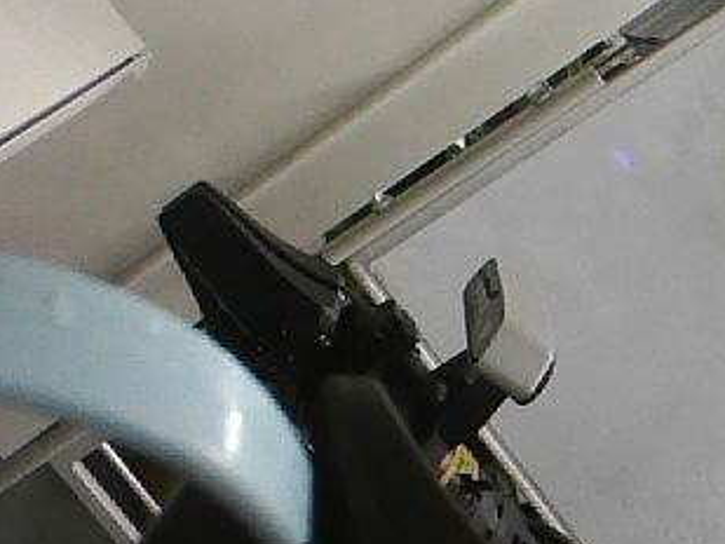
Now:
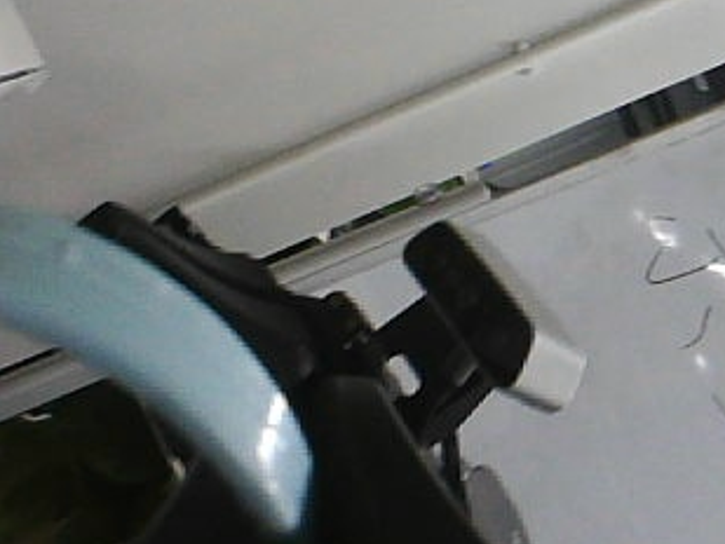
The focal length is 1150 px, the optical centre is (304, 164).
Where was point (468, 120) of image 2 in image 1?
[571, 3]
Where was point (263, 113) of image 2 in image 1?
[366, 42]
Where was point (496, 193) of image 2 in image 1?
[609, 76]
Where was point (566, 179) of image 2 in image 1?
[679, 47]
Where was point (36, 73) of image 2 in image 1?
[140, 58]
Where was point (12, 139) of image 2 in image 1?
[134, 121]
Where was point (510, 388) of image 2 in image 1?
moved
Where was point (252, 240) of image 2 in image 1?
[381, 168]
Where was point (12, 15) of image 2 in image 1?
[104, 6]
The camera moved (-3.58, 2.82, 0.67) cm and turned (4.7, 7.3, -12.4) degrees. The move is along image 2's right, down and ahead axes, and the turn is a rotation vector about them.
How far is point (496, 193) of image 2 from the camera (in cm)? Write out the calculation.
In image 1: (609, 76)
Lens distortion: small
With the camera's turn undone = (609, 76) rotated by (-4.7, -7.3, 12.4) degrees = (459, 221)
Shift in x = 459 - 496 = -37 px
Pixels from centre = 459 - 304 = 155 px
Depth = (focal length * move right - pixels from centre * move ahead) / shift = (1150 * (-3.58) - 155 * 0.67) / (-37) = (-4117 - 103.85) / (-37) = -4220.85 / (-37) = 114.1 cm
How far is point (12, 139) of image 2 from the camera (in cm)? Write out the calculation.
In image 1: (134, 121)
Lens distortion: small
With the camera's turn undone = (134, 121) rotated by (-4.7, -7.3, 12.4) degrees = (-15, 162)
Shift in x = -15 - 12 = -27 px
Pixels from centre = -15 - 304 = -319 px
Depth = (focal length * move right - pixels from centre * move ahead) / shift = (1150 * (-3.58) - (-319) * 0.67) / (-27) = (-4117 - (-213.73)) / (-27) = -3903.27 / (-27) = 144.6 cm
